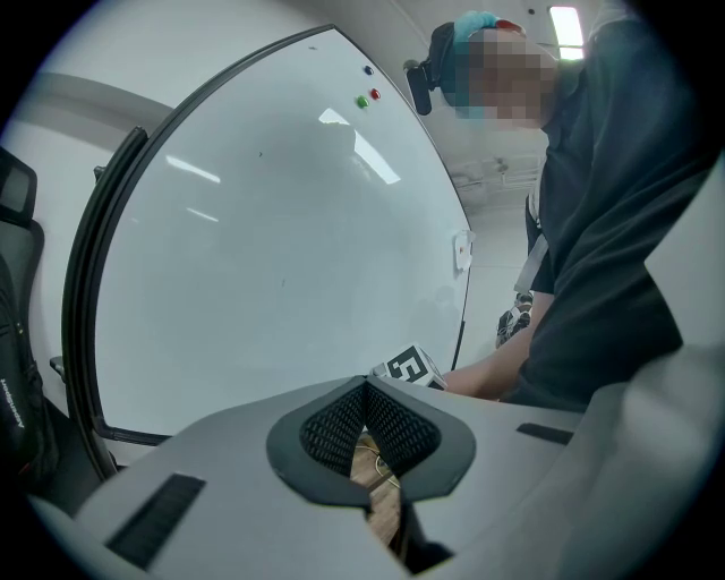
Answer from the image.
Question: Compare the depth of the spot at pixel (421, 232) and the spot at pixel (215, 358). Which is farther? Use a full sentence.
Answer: Of the pair the spot at pixel (421, 232) and the spot at pixel (215, 358), the one farther out is the spot at pixel (421, 232).

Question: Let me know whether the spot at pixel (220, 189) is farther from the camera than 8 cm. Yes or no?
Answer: yes

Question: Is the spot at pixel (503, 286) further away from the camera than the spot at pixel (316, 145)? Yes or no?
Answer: yes

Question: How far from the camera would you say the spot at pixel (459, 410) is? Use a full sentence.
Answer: The photo places the spot at pixel (459, 410) at a depth of 6.2 cm.

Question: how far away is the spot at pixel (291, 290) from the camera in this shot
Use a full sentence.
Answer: The z-distance from the camera to the spot at pixel (291, 290) is 21.0 cm.

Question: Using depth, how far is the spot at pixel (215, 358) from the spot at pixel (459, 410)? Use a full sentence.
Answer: The vector from the spot at pixel (215, 358) to the spot at pixel (459, 410) has a length of 22.5 cm.

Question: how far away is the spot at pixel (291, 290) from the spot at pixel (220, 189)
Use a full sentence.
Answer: Between the spot at pixel (220, 189) and the spot at pixel (291, 290), the distance is 14.5 cm.

